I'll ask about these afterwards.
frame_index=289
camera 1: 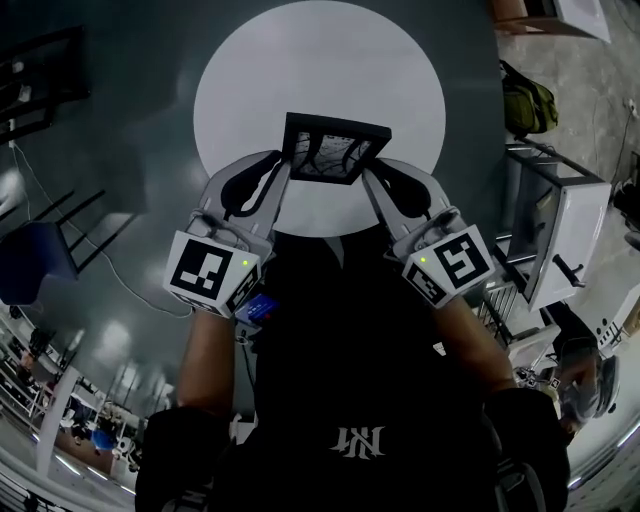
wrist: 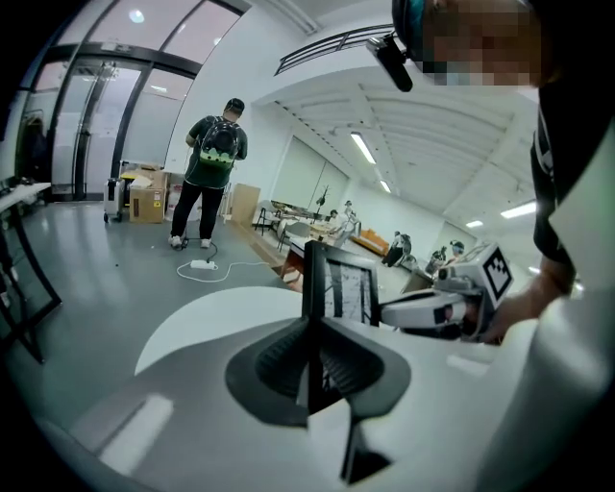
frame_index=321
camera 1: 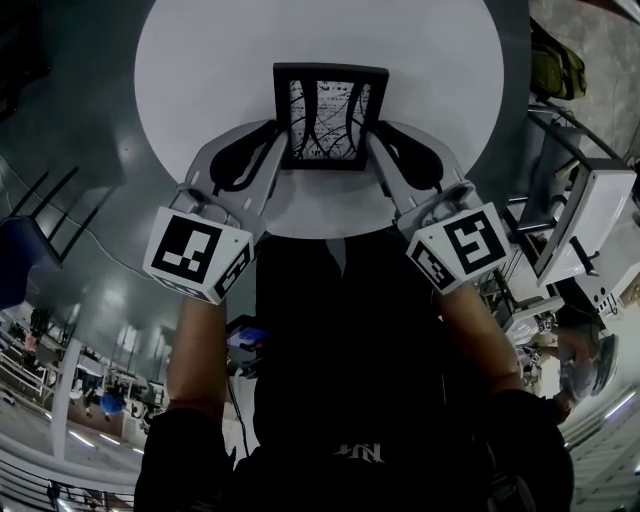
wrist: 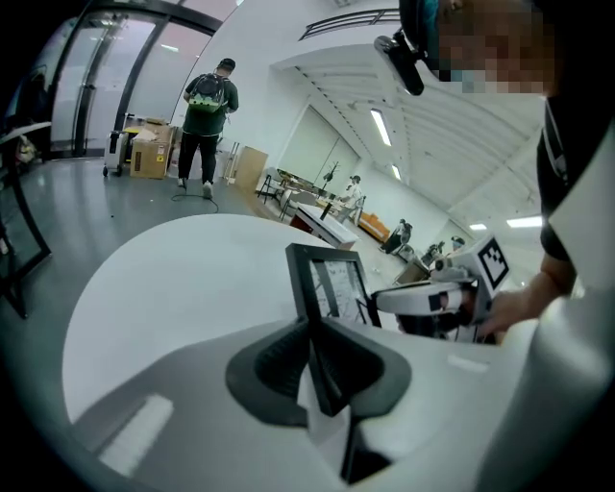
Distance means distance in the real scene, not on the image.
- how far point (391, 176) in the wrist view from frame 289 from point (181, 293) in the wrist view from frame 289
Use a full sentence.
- The 3D distance between point (391, 176) in the wrist view from frame 289 and point (181, 293) in the wrist view from frame 289 comes to 5.41 metres.
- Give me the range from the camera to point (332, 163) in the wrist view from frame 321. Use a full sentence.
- From where the picture was taken, point (332, 163) in the wrist view from frame 321 is about 4.56 metres away.
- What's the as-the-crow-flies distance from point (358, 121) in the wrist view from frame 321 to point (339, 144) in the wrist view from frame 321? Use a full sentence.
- The segment joining point (358, 121) in the wrist view from frame 321 and point (339, 144) in the wrist view from frame 321 has a length of 1.21 metres.
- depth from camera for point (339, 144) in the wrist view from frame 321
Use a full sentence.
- The photo places point (339, 144) in the wrist view from frame 321 at a depth of 4.17 metres.
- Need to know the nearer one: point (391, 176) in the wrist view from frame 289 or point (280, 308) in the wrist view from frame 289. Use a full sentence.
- Comparing point (391, 176) in the wrist view from frame 289 and point (280, 308) in the wrist view from frame 289, the smaller distance from the camera belongs to point (280, 308) in the wrist view from frame 289.
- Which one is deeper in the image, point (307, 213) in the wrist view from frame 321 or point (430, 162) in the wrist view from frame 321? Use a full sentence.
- Comparing how far point (430, 162) in the wrist view from frame 321 and point (307, 213) in the wrist view from frame 321 are from the camera, the farther is point (430, 162) in the wrist view from frame 321.
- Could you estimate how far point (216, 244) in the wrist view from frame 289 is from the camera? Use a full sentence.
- Looking through the camera, point (216, 244) in the wrist view from frame 289 is about 1.69 metres away.
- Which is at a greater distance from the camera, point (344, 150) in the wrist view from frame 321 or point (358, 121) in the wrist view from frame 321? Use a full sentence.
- Between point (344, 150) in the wrist view from frame 321 and point (358, 121) in the wrist view from frame 321, the one lying at greater depth is point (344, 150) in the wrist view from frame 321.
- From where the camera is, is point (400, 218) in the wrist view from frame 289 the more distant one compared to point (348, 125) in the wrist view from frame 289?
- Yes.
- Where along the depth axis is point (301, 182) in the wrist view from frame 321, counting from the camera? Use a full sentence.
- The scene depth at point (301, 182) in the wrist view from frame 321 is 4.23 metres.
